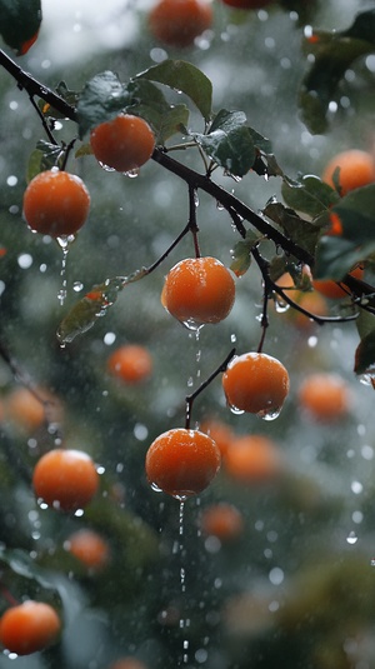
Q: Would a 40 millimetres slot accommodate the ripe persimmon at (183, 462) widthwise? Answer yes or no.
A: no
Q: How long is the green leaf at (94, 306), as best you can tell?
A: 88 millimetres
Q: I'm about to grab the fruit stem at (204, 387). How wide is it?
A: 5 millimetres
